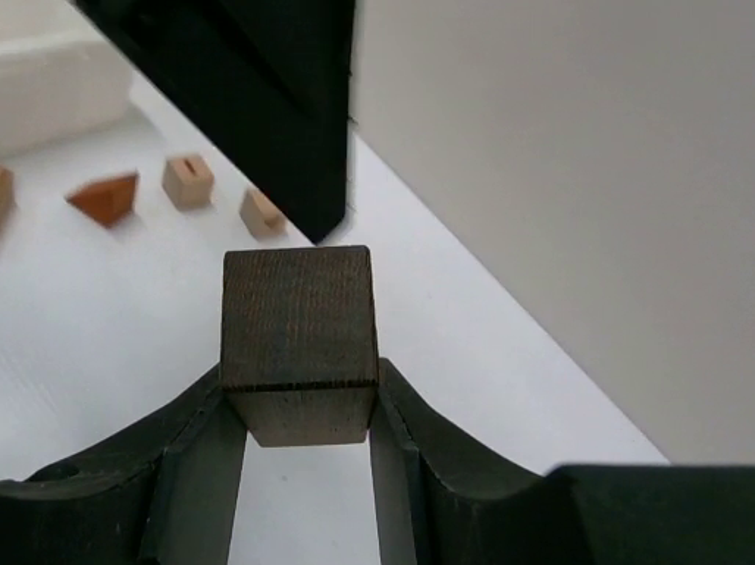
[INFO] width of the dark brown block seen at (298, 361): 3 centimeters
[INFO] which farther the dark brown block seen at (298, 361) vs the small light tan wooden cube seen at (188, 175): the small light tan wooden cube
[INFO] the dark brown block seen at (298, 361) / the small light tan wooden cube seen at (188, 175) distance: 38 centimeters
